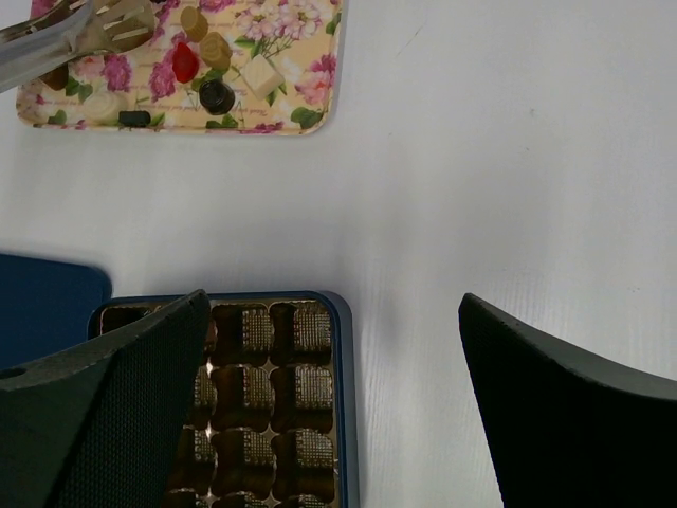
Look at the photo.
Q: Give me the depth of point column 607, row 346. Answer in cm.
A: about 28.5cm
Q: How much is the distance from point column 237, row 351 to point column 90, row 255? Answer in cm.
A: about 17.3cm
Q: How far does the camera sit from point column 367, row 164? Answer in cm.
A: about 32.7cm
Q: Distance of point column 90, row 255 from the lens? Answer in cm.
A: about 36.3cm
